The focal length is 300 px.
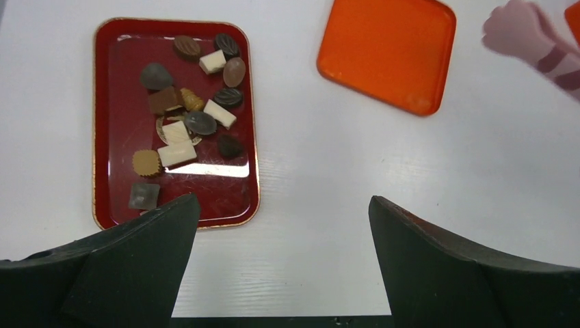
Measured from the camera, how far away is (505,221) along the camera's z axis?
42.2 cm

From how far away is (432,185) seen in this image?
40.4cm

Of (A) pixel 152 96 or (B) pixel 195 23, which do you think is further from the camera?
(B) pixel 195 23

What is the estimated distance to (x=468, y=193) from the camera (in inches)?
16.31

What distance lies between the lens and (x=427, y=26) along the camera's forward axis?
438mm

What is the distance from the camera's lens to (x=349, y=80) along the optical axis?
0.395 metres

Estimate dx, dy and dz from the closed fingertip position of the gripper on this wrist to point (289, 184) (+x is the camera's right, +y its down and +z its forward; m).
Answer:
(-0.001, 0.005, 0.211)

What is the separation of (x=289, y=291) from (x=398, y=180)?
0.198m

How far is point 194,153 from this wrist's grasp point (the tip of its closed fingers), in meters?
0.205

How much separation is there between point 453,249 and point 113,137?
0.345m

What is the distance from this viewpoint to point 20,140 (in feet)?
1.000

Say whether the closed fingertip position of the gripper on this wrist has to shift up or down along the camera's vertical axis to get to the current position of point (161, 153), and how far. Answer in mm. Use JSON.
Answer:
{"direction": "up", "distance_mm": 31}

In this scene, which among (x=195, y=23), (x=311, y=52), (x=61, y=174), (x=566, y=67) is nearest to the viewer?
(x=566, y=67)

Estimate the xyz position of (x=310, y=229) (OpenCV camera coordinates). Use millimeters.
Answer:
(20, 75, 358)

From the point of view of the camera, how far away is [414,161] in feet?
1.321

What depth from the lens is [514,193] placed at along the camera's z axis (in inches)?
17.03

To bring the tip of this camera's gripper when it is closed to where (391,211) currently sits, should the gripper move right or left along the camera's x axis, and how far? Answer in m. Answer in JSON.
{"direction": "right", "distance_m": 0.043}

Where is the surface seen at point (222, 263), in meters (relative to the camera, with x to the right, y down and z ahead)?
(-0.080, 0.107, 0.330)

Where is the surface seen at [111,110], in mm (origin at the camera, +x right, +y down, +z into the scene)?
(-202, -63, 324)

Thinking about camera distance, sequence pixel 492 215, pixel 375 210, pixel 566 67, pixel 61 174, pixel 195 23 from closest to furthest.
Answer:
pixel 375 210
pixel 566 67
pixel 61 174
pixel 195 23
pixel 492 215

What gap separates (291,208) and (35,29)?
1.145ft

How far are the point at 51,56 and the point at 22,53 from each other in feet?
0.087

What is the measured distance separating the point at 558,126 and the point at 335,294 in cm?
44.8

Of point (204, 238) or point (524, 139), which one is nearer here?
point (204, 238)

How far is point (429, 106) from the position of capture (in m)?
0.418

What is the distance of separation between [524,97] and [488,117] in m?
0.082

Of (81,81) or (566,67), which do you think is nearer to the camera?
(566,67)
